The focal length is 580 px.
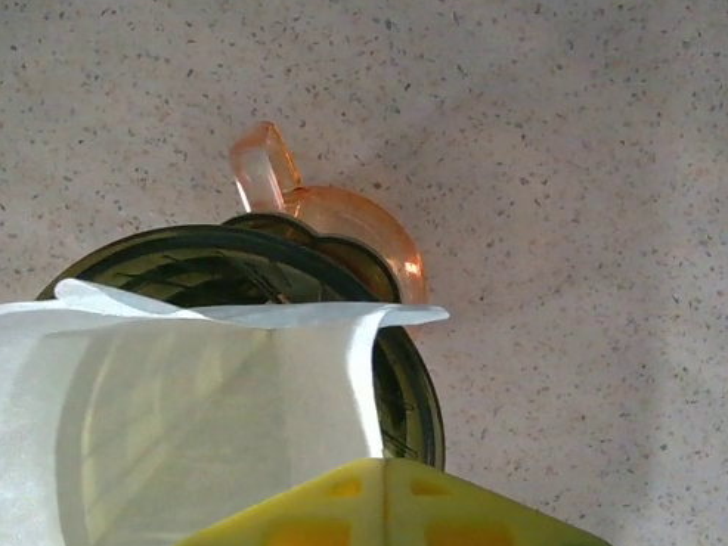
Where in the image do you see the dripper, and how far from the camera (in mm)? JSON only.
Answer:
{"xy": [409, 402], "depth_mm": 130}

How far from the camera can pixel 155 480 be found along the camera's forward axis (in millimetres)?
150

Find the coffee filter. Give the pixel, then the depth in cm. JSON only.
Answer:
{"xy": [170, 416], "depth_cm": 15.3}

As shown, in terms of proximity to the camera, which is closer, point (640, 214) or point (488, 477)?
point (640, 214)

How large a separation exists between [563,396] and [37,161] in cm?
29.2

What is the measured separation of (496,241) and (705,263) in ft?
0.34

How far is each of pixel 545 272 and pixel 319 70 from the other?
5.79 inches

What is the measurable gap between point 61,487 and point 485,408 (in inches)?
8.37

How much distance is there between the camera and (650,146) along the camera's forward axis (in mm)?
270

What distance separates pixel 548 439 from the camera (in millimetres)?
303

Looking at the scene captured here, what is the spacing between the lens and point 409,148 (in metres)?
0.28

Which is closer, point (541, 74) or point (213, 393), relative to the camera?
point (213, 393)

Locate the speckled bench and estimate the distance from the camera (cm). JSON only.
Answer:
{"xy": [643, 136], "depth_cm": 27.0}

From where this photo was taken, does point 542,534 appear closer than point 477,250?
Yes

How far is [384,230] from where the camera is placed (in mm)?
278

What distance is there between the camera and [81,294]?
11.5cm

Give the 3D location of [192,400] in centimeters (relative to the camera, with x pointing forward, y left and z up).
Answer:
(15.4, 4.5, -3.4)

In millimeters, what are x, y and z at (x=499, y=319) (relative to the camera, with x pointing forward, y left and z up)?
(292, -69, -24)

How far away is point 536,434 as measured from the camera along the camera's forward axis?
303 millimetres

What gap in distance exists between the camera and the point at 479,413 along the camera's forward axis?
30.3 cm
